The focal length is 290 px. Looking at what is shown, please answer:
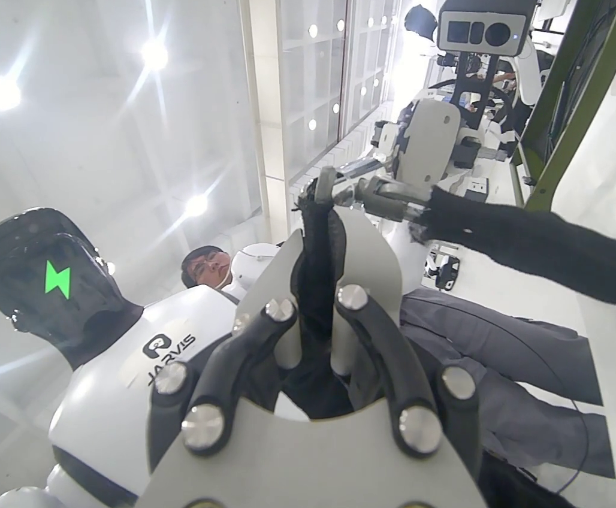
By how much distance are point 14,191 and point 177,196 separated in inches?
77.13

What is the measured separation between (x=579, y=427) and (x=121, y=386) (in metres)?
0.944

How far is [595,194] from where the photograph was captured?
351 mm

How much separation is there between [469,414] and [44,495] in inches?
19.47

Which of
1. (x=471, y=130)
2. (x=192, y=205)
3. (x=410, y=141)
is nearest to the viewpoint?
(x=410, y=141)

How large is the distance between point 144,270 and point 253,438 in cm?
507.1

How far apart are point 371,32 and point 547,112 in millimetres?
7320

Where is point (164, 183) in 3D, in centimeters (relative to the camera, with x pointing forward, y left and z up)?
(430.3, 216.4, 106.0)

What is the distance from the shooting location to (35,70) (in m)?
2.789

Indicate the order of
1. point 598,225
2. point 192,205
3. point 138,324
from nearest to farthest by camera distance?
point 598,225
point 138,324
point 192,205

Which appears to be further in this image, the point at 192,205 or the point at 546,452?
the point at 192,205

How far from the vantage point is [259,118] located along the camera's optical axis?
207.48 inches

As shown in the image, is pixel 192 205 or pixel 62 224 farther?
pixel 192 205

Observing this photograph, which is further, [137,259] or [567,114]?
[137,259]

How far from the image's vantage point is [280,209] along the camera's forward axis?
5975mm

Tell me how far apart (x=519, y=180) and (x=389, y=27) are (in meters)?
7.523

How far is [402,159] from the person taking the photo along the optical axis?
0.184 metres

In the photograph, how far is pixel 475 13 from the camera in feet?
0.627

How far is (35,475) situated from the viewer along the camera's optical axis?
3.175m

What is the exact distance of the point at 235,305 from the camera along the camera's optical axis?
474 millimetres

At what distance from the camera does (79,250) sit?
0.470 metres

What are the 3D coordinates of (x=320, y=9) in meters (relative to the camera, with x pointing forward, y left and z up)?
(5.229, -0.242, 4.836)

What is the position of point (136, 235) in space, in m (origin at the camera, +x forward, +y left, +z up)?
(4.230, 2.521, 0.264)
